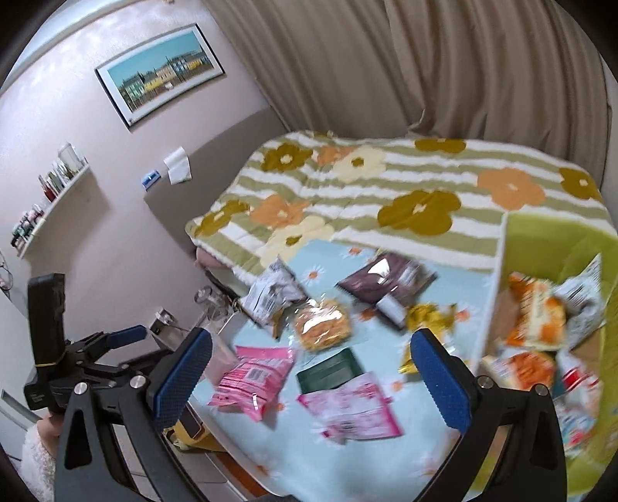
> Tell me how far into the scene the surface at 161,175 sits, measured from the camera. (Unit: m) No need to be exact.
The range from the camera to the surface at 161,175 is 1.08 meters.
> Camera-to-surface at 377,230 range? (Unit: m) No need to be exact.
In camera coordinates, the surface at 377,230 has a depth of 0.73 meters.
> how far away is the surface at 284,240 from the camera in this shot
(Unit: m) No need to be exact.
In this image, the depth of the surface at 284,240 is roughly 0.87 meters.
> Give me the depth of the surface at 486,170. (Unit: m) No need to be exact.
The camera is separated from the surface at 486,170 by 0.71 meters.
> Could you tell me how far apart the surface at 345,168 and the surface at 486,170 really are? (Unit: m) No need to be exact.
The surface at 486,170 lies at a distance from the surface at 345,168 of about 0.66 meters.
